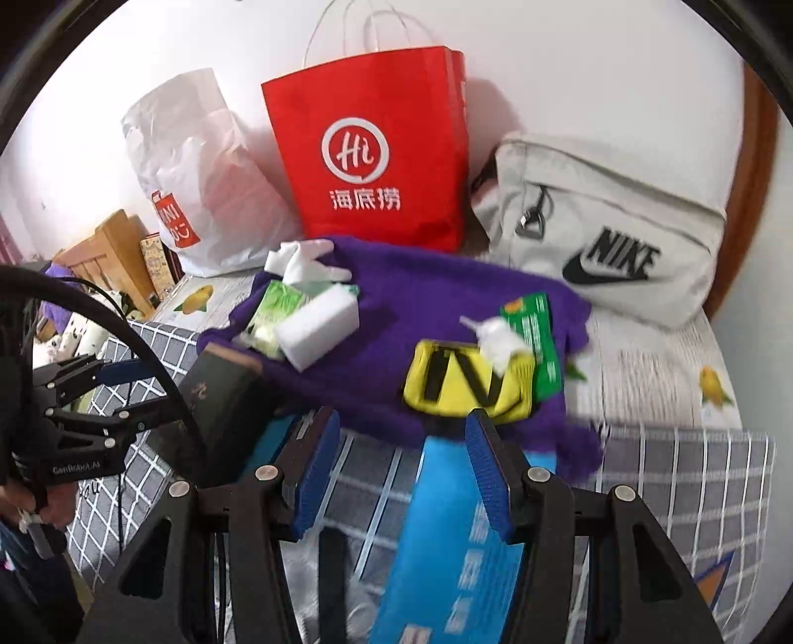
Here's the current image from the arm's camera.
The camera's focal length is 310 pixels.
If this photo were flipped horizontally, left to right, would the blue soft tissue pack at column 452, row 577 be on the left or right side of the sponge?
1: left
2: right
1: left
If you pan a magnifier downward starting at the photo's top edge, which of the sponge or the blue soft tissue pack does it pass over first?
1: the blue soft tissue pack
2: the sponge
2: the sponge
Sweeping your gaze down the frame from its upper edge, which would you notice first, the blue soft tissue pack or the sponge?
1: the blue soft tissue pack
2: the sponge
2: the sponge
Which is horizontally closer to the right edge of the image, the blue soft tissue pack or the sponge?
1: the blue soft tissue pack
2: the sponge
1: the blue soft tissue pack
